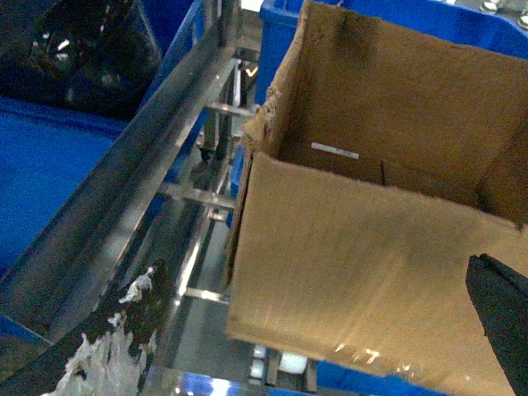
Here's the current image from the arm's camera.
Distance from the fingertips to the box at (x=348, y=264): 0.115 m.
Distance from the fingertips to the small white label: 0.425 m.
